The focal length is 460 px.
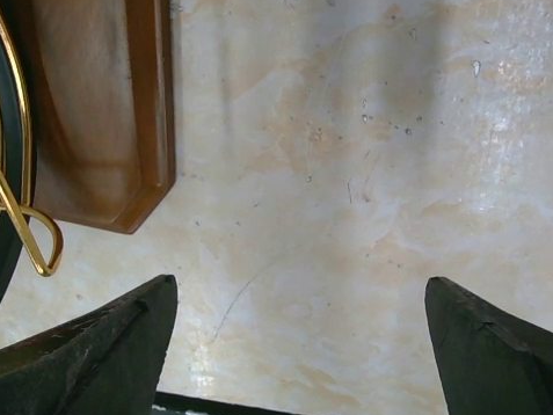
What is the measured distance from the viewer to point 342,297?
0.262 m

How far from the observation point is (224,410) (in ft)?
1.119

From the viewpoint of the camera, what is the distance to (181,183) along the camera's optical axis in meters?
0.253

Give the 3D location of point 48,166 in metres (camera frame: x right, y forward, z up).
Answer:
(-0.120, 0.249, 0.022)

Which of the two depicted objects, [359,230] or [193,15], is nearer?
[193,15]

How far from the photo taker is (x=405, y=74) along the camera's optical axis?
0.197 meters

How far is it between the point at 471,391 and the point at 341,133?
138 millimetres

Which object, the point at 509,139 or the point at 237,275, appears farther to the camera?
the point at 237,275

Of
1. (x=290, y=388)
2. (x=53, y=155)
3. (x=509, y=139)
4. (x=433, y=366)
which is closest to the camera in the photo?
(x=509, y=139)

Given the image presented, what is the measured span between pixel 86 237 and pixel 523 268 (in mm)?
254

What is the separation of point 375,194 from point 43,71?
0.169m

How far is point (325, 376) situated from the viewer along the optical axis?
0.974 feet

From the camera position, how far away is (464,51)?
0.186 metres

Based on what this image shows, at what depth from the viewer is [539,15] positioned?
173mm

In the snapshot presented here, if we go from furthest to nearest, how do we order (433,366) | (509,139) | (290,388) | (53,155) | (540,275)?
(290,388) → (433,366) → (53,155) → (540,275) → (509,139)

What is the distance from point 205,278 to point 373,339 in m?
0.109

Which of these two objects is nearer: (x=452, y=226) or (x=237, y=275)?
(x=452, y=226)

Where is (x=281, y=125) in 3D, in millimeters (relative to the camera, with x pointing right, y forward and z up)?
(3, 223, 40)

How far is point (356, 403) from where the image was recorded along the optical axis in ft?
0.993

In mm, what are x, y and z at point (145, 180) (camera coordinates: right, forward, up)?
(-68, 243, 14)

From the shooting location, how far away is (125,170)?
0.788 feet

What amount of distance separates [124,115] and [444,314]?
0.565 feet
